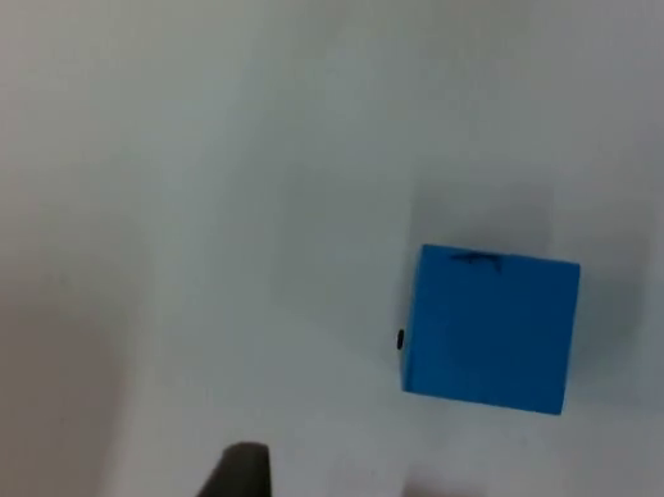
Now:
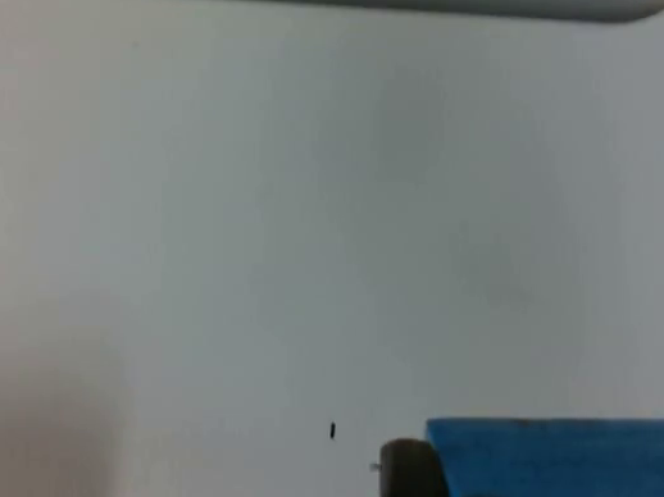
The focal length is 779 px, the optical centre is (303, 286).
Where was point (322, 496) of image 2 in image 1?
[386, 434]
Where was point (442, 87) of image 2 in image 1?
out of view
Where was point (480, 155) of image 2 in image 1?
[630, 11]
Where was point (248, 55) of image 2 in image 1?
out of view
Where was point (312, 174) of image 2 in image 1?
[402, 26]
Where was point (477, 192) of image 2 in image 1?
[621, 61]
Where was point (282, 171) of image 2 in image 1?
[363, 18]
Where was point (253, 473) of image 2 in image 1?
[303, 400]
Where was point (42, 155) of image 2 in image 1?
out of view
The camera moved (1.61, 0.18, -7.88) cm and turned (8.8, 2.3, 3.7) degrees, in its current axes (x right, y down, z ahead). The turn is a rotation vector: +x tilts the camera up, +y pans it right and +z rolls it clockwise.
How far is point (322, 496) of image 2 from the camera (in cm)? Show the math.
Match in image 1: (386, 434)
Lens distortion: small
Corrected for the turn = (386, 434) rotated by (-8.8, -2.3, -3.7) degrees = (371, 557)
Shift in y = 557 − 496 = 61 px
Pixels from centre = 557 − 286 = 271 px
Depth = (focal length × move down − pixels from centre × move ahead) / shift = (779 × 0.18 − 271 × (-7.88)) / 61 = (140.22 − (-2135.48)) / 61 = 2275.7 / 61 = 37.3 cm
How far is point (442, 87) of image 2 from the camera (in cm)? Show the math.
Match in image 1: out of view, so can't triangulate
Depth ≈ 39.9 cm
